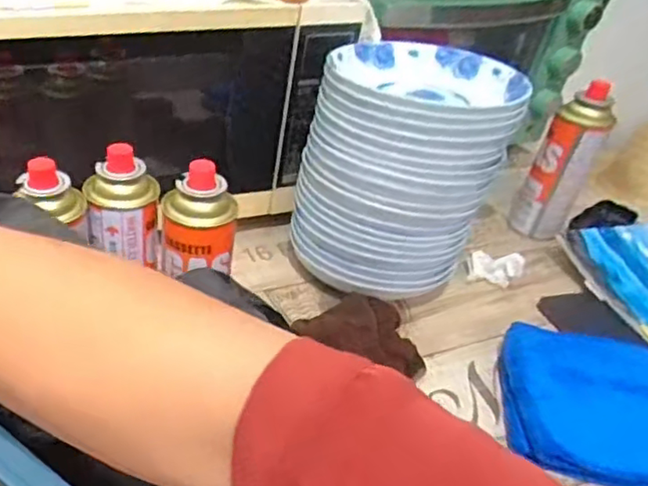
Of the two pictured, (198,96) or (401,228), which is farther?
(198,96)

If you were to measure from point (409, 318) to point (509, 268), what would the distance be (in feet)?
0.454

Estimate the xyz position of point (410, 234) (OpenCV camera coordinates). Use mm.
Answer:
(84, -5, 681)

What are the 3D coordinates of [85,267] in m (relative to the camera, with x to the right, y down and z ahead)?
(-0.091, 0.009, 0.224)

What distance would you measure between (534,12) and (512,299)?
423 millimetres

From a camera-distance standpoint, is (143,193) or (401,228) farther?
(401,228)

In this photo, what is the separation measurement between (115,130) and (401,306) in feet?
1.332

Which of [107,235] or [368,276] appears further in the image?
[368,276]

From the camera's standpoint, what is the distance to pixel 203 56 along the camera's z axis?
73.2 cm

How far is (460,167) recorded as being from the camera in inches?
25.51

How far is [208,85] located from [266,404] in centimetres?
61.1

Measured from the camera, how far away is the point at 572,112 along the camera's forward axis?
82.2cm

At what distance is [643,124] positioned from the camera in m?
1.182

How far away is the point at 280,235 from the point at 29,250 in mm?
569

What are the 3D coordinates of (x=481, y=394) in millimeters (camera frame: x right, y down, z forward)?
(149, 151, 626)

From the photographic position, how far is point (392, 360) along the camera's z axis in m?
0.609

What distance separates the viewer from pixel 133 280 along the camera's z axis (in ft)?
0.746

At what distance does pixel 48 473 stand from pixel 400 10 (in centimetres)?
87.9

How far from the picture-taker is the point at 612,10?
152.4cm

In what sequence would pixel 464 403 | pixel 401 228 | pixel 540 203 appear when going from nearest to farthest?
pixel 464 403, pixel 401 228, pixel 540 203

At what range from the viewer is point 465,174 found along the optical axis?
65.3 cm

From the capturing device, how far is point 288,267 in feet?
2.449

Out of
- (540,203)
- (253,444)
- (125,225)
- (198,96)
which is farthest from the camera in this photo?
(540,203)
